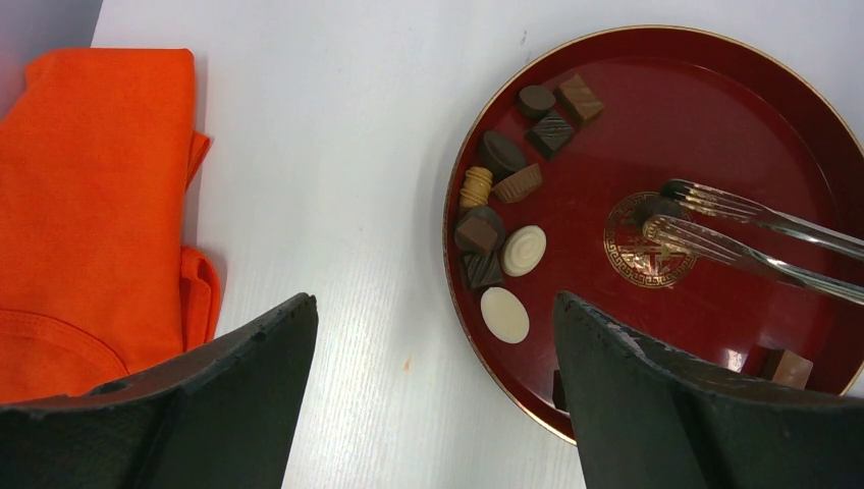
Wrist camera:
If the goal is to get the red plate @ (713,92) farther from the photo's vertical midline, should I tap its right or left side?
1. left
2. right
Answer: 1
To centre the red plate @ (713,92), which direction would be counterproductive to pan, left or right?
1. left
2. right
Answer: 1
